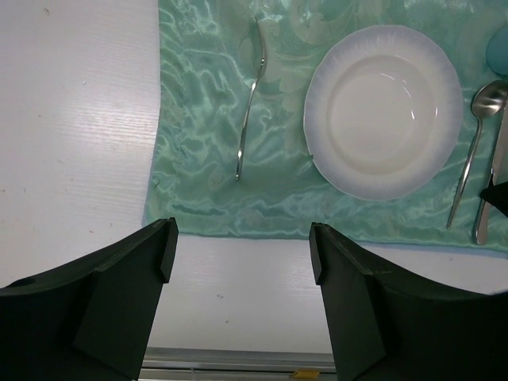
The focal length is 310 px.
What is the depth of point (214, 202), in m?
0.40
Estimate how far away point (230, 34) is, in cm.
36.7
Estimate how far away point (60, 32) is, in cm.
34.9
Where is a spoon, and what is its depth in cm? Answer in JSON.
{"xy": [489, 101], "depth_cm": 41.5}
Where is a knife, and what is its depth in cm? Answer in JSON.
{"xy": [502, 146], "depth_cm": 44.1}
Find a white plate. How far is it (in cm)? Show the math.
Pixel: (383, 114)
Edge pixels: (383, 25), (383, 199)
Size in the image = 199 − 25 = 174 px
Actual size ≈ 20.7 cm
Depth = focal length × actual size ÷ size in the image = 310 × 20.7 ÷ 174 = 36.9 cm
